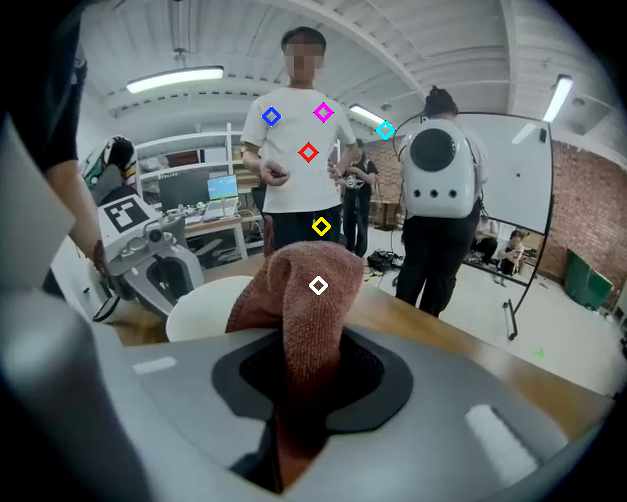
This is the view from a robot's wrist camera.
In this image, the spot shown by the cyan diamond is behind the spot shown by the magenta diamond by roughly 105.6 inches.
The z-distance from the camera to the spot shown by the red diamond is 21.6 inches.
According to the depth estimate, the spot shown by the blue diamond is 18.9 inches from the camera.
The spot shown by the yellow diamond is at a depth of 27.4 inches.
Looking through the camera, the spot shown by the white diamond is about 3.0 inches away.
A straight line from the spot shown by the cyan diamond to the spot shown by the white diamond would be 191.5 inches long.
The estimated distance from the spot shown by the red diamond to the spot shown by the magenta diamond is 8.1 inches.
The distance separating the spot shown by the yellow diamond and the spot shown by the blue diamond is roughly 20.9 inches.
